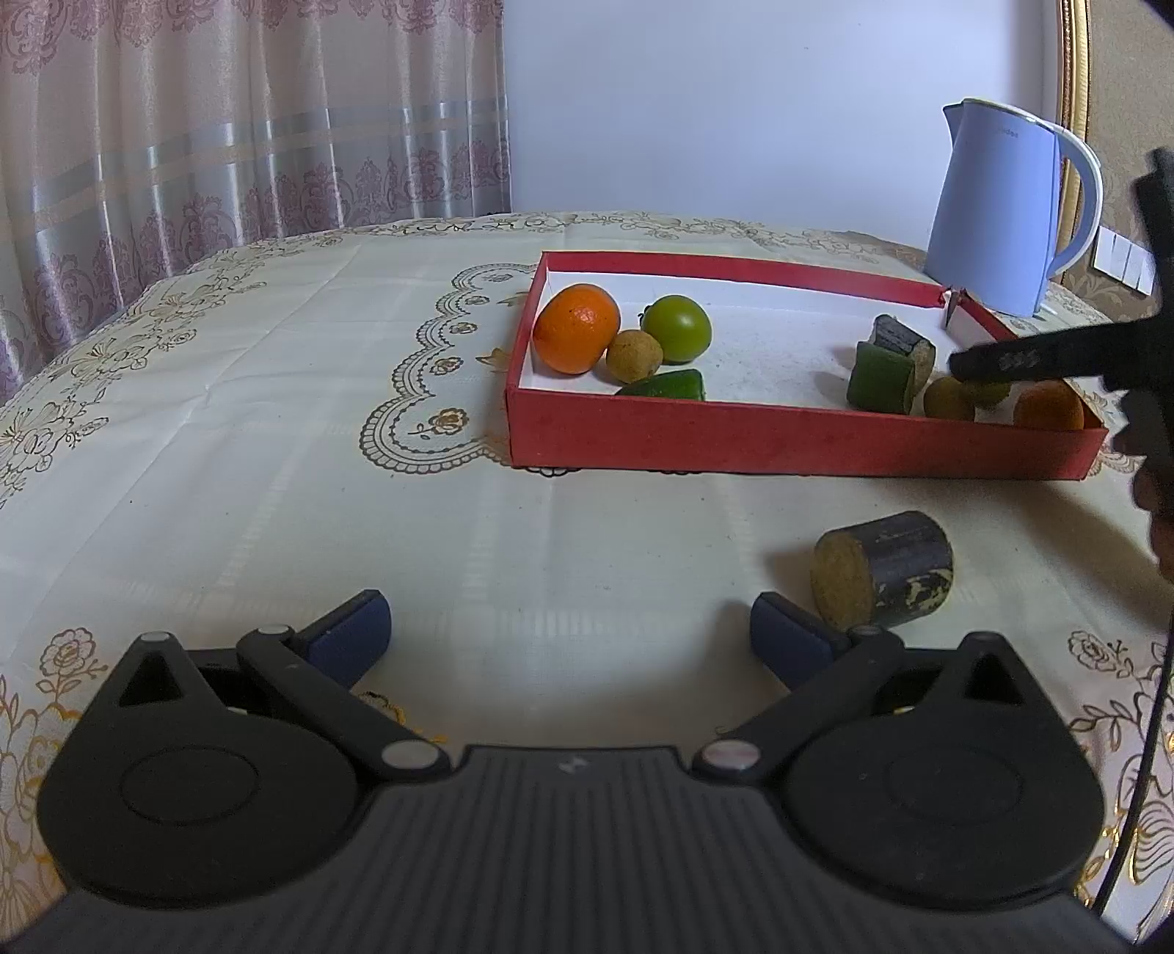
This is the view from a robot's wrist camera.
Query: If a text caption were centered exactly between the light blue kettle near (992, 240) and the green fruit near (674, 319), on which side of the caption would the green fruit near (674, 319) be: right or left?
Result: left
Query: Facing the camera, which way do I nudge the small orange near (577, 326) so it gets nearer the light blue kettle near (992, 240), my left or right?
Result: left
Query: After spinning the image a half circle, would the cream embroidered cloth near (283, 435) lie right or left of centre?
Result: right
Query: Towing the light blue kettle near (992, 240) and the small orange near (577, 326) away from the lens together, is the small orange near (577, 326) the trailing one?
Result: yes
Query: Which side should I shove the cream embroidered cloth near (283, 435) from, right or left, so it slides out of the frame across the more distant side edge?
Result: left
